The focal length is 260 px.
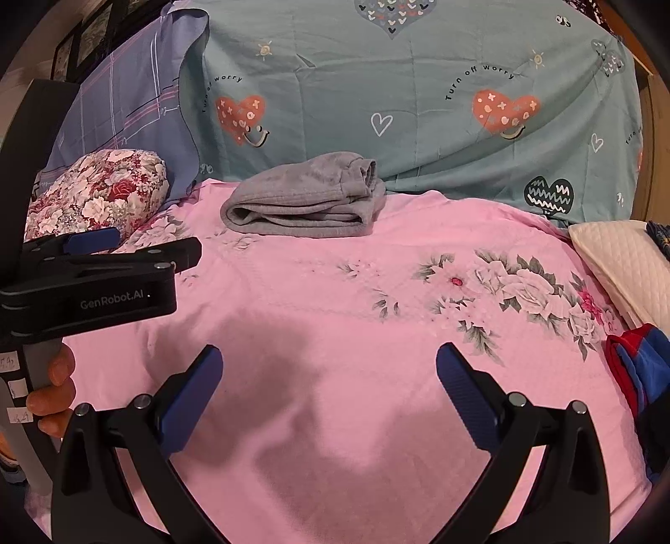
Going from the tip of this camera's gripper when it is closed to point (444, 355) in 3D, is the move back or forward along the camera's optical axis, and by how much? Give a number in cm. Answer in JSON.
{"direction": "back", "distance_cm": 2.4}

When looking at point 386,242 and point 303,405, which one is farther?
point 386,242

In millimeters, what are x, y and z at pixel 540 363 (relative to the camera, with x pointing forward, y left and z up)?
(188, -213, -91)

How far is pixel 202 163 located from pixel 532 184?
0.843 metres

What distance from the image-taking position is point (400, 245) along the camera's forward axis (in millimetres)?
360

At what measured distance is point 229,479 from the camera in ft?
0.420

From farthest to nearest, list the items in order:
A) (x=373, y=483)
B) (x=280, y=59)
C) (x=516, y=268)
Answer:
(x=280, y=59), (x=516, y=268), (x=373, y=483)

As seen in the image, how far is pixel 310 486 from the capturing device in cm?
12.9

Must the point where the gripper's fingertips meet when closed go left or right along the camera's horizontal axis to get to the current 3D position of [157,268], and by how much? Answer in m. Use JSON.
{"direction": "left", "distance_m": 0.069}

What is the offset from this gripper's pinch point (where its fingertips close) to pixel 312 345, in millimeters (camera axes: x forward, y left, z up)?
(106, 19, -31)

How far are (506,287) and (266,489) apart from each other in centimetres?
34.0

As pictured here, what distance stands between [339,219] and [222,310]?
0.708 ft

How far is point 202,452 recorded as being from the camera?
142mm

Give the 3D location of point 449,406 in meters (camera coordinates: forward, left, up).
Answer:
(0.173, -0.095, -0.107)

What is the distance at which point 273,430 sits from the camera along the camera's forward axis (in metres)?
0.167

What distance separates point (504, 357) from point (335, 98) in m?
0.522

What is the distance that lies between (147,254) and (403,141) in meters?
0.484

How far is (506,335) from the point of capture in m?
0.223

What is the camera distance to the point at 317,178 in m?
0.407

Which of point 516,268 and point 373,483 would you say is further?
point 516,268

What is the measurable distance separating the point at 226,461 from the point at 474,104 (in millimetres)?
628

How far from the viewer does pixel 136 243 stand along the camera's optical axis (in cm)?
41.9

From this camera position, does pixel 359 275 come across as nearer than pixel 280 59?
Yes

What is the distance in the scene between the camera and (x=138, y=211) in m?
0.473

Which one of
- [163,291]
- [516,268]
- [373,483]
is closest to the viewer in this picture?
[163,291]

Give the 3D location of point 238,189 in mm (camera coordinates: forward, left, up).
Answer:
(407, 159, 145)

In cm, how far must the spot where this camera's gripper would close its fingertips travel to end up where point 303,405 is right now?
9.1
